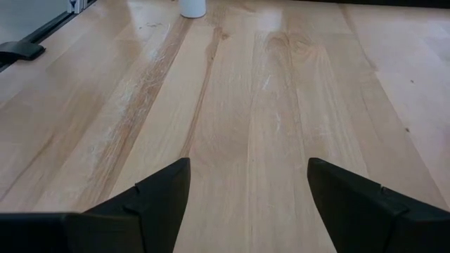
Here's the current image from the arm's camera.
| pre-approach fingertip alignment for the small white cylinder at [195, 11] | Left by 57 millimeters / up by 101 millimeters |
| end effector to the small white cylinder at [195, 11] axial | 287 millimeters |
